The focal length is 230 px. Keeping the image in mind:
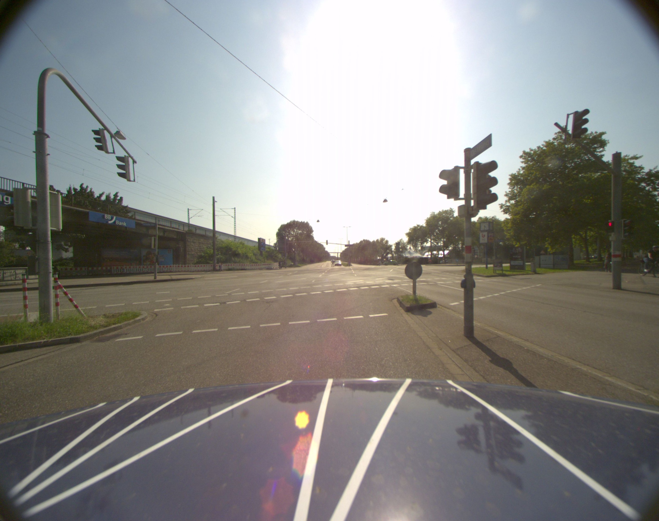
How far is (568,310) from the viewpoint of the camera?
7.33m

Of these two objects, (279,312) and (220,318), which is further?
(279,312)

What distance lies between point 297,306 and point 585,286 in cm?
1538

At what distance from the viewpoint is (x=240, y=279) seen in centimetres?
1964

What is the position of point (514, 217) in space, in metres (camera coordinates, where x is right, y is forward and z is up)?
(24.41, 30.77, 6.02)

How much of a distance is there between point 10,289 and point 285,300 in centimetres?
1662

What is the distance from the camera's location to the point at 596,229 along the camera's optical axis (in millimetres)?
33325

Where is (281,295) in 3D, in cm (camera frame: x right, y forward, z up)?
(-225, 1057, -150)

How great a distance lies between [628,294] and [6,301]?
89.0 ft

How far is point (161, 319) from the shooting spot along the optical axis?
6.76 metres

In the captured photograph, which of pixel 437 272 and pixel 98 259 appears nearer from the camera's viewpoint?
pixel 437 272

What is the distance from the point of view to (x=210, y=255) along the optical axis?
39.7m

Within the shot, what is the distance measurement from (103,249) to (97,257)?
85.1 inches

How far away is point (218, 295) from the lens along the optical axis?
1105cm

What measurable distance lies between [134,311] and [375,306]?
8152 mm

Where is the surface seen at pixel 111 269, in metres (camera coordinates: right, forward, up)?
(-27.55, 29.11, -0.74)

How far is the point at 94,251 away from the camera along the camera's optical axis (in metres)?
29.5

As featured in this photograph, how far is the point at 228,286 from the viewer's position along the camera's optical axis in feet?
47.6

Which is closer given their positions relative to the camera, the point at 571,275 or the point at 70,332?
the point at 70,332

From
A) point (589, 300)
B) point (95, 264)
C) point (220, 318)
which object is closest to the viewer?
point (220, 318)

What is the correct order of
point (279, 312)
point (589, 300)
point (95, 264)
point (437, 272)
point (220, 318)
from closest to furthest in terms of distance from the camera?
1. point (220, 318)
2. point (279, 312)
3. point (589, 300)
4. point (437, 272)
5. point (95, 264)

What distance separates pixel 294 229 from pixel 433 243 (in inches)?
1763

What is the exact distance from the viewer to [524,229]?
102ft
